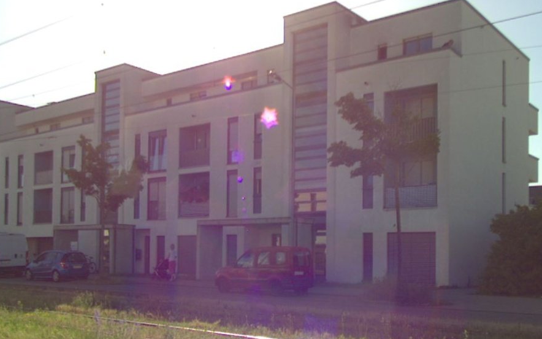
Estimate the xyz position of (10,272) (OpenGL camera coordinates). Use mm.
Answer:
(-14678, -5644, -33492)

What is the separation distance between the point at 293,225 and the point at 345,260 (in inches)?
142

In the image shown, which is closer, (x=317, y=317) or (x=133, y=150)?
(x=317, y=317)

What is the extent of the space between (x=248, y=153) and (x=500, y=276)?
1493 cm

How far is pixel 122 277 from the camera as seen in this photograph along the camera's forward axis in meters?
33.6

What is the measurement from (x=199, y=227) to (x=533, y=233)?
1489 cm

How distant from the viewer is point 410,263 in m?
26.6

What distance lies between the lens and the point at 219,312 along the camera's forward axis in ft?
49.0

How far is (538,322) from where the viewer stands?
13921 millimetres

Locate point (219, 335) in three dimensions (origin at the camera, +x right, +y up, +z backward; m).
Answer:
(-0.90, -2.83, -10.50)

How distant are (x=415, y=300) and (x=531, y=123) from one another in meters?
22.0

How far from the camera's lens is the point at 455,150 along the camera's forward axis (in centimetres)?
2673

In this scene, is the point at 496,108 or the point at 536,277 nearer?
the point at 536,277

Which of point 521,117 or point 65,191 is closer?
point 521,117

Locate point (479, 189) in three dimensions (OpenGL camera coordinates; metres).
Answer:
(9.63, -0.94, -28.91)

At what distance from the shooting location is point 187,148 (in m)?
36.5

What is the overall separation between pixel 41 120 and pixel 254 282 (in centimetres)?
3185

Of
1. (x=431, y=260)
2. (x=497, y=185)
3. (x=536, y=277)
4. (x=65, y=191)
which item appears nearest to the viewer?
(x=536, y=277)

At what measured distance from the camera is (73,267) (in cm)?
2969

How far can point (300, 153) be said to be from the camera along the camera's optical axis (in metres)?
31.6

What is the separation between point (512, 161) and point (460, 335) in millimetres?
24231

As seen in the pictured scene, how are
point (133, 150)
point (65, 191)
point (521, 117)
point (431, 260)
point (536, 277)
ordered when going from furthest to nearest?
point (65, 191)
point (133, 150)
point (521, 117)
point (431, 260)
point (536, 277)

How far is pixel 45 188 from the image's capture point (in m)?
44.1
